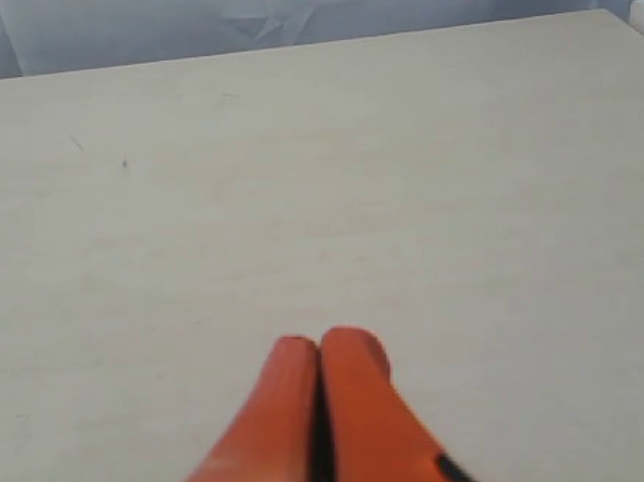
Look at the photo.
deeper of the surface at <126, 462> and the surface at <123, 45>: the surface at <123, 45>
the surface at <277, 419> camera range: 0.09 m
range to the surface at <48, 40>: 0.71 m
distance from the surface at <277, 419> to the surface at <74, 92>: 0.58 m
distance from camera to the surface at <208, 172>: 0.49 m
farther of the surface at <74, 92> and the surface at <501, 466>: the surface at <74, 92>
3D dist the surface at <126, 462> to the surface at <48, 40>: 0.52 m
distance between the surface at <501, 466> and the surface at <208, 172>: 0.28 m
